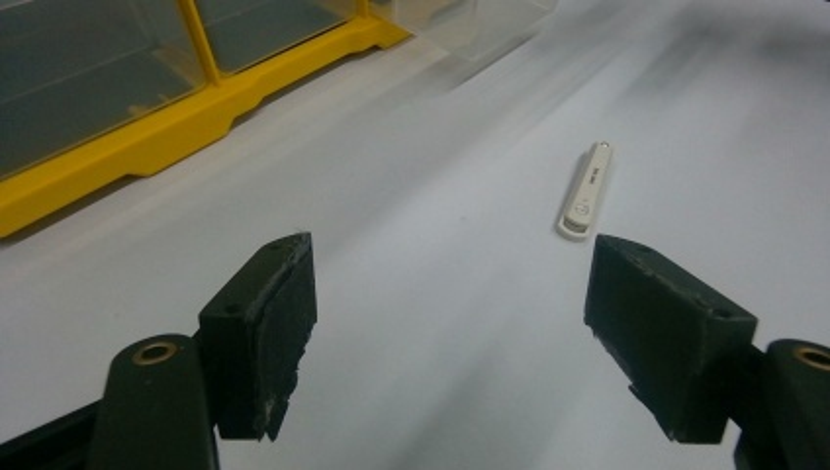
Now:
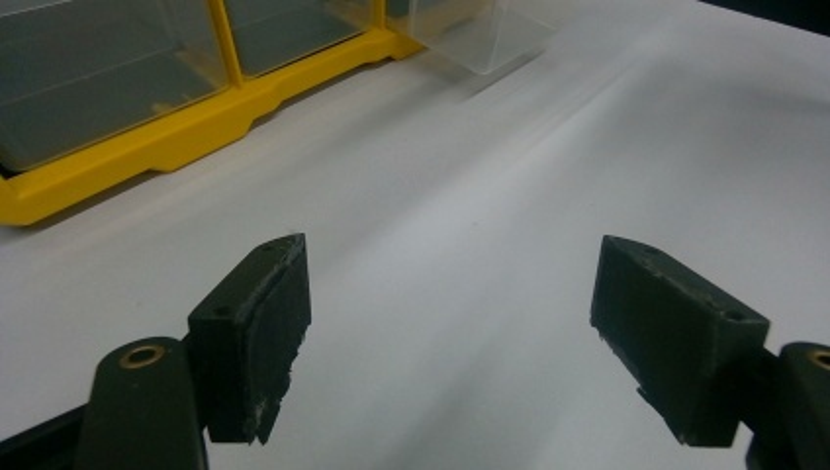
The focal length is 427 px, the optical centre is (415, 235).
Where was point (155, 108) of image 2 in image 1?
[131, 110]
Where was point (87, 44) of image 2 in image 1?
[59, 45]
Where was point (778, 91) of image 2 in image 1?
[786, 64]
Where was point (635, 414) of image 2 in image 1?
[632, 415]
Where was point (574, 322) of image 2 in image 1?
[570, 320]
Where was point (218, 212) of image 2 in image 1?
[199, 216]
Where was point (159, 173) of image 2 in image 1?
[137, 178]
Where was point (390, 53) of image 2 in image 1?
[376, 42]
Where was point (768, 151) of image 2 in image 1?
[775, 129]
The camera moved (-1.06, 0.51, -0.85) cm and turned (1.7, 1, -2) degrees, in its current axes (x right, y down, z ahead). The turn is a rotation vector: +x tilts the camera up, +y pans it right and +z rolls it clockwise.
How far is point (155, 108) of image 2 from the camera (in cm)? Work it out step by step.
In image 1: (131, 110)
Lens distortion: small
With the camera's turn undone = (131, 110) rotated by (-1.7, -1, 2) degrees = (127, 112)
Disparity in x = 127 - 155 = -28 px
Pixels from centre = 127 - 415 = -288 px
Depth = (focal length * move right - pixels from centre * move ahead) / disparity = (427 * (-1.06) - (-288) * (-0.85)) / (-28) = (-452.62 - 244.8) / (-28) = -697.42 / (-28) = 24.9 cm
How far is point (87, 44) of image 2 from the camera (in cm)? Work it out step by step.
In image 1: (59, 45)
Lens distortion: small
With the camera's turn undone = (59, 45) rotated by (-1.7, -1, 2) degrees = (58, 45)
Disparity in x = 58 - 87 = -29 px
Pixels from centre = 58 - 415 = -357 px
Depth = (focal length * move right - pixels from centre * move ahead) / disparity = (427 * (-1.06) - (-357) * (-0.85)) / (-29) = (-452.62 - 303.45) / (-29) = -756.07 / (-29) = 26.1 cm
